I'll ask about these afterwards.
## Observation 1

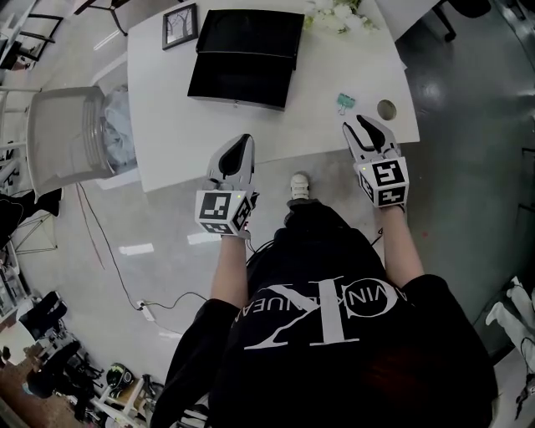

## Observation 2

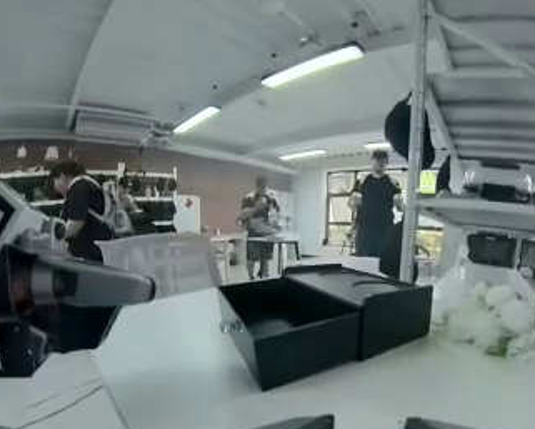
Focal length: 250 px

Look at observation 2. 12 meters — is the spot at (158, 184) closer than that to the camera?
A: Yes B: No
A

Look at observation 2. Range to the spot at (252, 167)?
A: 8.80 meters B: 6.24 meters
B

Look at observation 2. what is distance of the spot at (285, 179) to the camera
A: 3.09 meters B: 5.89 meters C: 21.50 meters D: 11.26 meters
B

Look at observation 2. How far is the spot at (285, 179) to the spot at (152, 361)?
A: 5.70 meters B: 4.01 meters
A

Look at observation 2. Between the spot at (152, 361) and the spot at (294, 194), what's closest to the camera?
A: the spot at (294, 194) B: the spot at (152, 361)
B

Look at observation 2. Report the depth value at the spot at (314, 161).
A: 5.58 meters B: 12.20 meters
A

